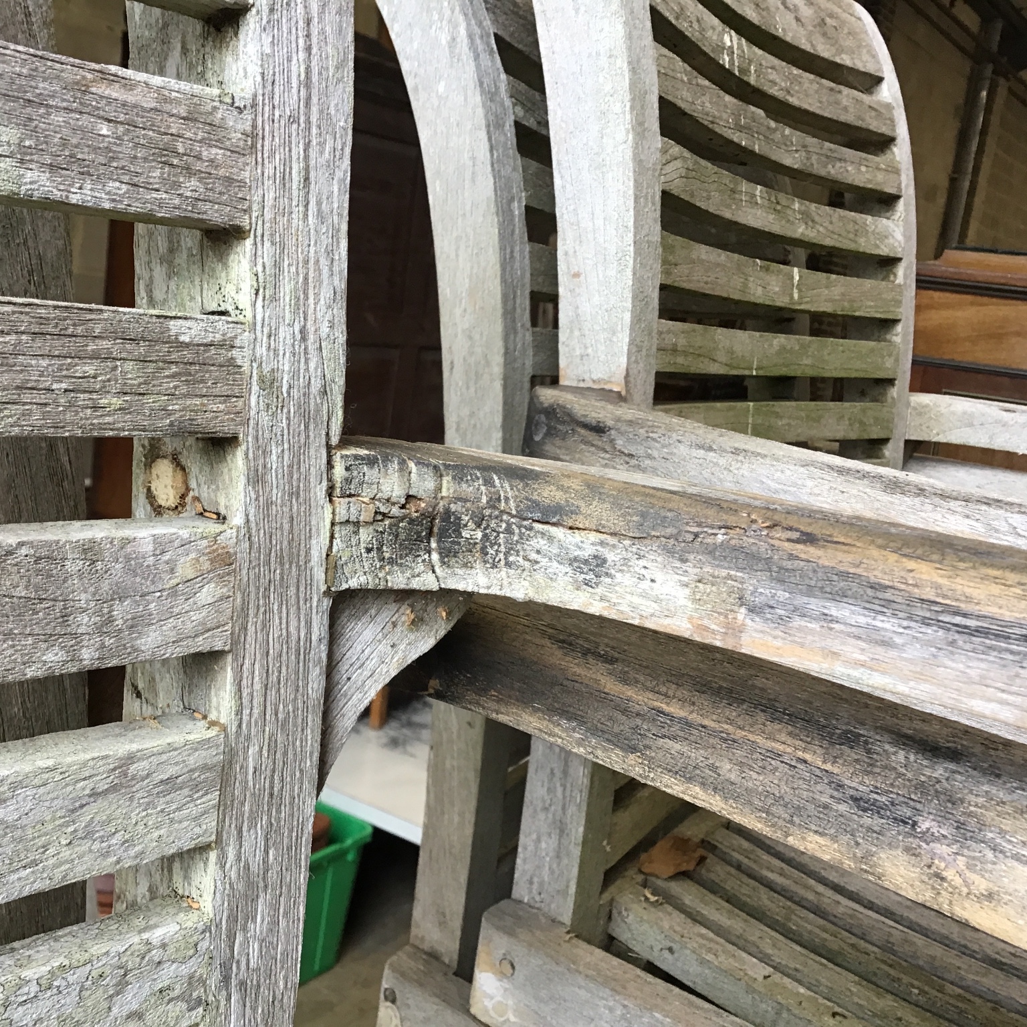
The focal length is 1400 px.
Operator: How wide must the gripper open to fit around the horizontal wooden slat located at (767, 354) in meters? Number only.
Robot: 0.05
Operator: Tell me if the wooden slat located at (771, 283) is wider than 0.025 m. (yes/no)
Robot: yes
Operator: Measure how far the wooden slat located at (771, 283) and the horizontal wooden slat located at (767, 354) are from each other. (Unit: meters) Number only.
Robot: 0.09
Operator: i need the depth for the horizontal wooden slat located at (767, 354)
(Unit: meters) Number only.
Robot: 1.81
